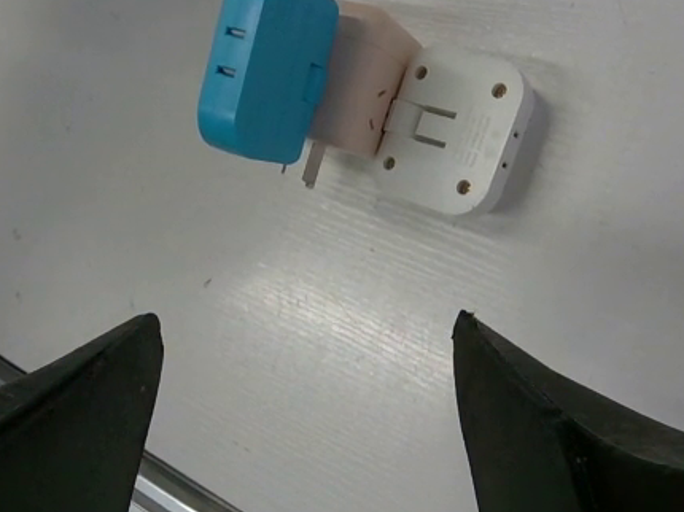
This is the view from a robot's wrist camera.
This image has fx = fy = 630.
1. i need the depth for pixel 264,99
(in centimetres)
Approx. 21.1 cm
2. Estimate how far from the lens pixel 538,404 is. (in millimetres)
Approx. 92 mm
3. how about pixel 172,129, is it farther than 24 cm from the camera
Yes
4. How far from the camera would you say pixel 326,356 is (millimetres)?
Approx. 314 mm
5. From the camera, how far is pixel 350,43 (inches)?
Approx. 9.5 in
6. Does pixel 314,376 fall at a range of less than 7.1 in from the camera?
No
